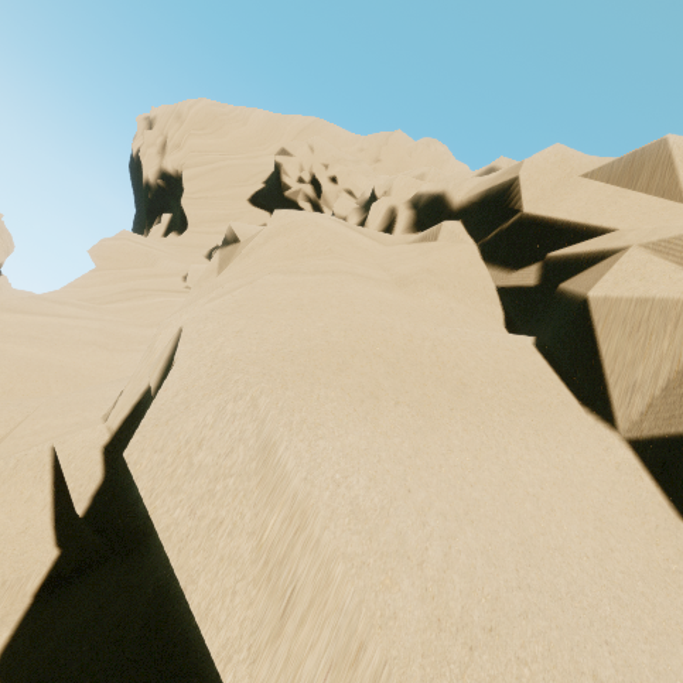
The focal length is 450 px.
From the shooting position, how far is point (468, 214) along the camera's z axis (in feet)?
18.2

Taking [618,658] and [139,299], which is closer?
[618,658]

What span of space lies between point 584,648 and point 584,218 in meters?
3.35

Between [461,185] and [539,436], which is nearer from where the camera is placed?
[539,436]

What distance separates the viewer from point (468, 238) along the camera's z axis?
4.87m

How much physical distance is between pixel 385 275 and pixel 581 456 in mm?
2284

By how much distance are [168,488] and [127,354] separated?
4545mm

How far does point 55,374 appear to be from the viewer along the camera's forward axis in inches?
174

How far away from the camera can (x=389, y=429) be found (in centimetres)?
154

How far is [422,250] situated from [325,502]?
13.0ft

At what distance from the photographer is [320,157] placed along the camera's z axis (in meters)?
15.0

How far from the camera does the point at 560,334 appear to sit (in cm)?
271

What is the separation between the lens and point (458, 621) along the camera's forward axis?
3.73 ft

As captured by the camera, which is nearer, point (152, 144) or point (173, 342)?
point (173, 342)

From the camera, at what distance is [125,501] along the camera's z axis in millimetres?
2531

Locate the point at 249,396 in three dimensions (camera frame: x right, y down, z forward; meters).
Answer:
(-0.29, 0.17, 1.40)

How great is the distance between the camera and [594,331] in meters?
2.41

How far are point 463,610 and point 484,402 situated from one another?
37.0 inches

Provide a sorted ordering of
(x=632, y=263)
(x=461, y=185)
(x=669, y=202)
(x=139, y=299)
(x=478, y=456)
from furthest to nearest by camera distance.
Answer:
(x=139, y=299) > (x=461, y=185) > (x=669, y=202) > (x=632, y=263) > (x=478, y=456)

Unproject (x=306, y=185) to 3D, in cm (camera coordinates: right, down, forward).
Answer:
(-116, -501, 1408)

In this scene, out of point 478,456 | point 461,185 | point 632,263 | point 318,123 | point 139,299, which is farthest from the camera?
point 318,123

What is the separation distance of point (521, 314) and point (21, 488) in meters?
3.77

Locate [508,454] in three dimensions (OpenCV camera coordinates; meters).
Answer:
(0.59, 0.40, 1.72)
